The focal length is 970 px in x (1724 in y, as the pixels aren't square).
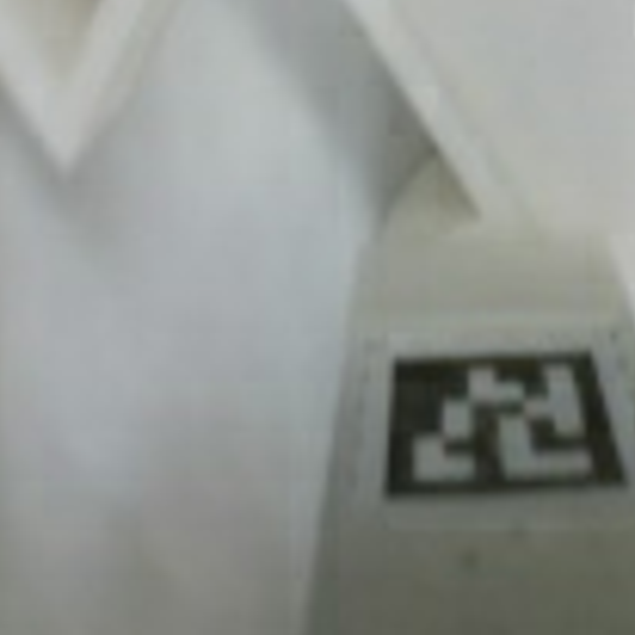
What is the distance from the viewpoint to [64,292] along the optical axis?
0.155m

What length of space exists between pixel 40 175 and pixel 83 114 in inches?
1.30

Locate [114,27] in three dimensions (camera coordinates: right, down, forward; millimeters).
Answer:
(-24, -19, 120)

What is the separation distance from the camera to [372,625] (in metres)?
0.067

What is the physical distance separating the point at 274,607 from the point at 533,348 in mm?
79

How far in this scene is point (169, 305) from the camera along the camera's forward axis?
6.05 inches

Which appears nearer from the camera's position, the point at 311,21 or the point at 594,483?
the point at 594,483

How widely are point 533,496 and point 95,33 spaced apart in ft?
0.222

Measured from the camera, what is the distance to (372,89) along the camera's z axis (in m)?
0.144

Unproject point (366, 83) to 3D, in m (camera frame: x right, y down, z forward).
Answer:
(0.007, -0.020, 0.144)

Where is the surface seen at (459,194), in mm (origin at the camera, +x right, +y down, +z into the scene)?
(18, -9, 121)

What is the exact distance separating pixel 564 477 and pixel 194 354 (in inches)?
3.43

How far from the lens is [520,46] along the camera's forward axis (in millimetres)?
113

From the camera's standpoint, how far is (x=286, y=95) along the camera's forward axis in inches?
5.73

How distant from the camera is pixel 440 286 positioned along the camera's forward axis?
0.343ft

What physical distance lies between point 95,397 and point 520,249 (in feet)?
0.238

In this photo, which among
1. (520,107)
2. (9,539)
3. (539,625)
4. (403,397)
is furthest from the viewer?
(9,539)

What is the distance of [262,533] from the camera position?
0.521 ft

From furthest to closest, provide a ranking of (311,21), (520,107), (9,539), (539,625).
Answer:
(9,539)
(311,21)
(520,107)
(539,625)

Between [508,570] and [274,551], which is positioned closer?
[508,570]

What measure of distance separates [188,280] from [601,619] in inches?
3.82

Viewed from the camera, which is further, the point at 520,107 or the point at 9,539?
the point at 9,539

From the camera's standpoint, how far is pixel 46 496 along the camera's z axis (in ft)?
0.530
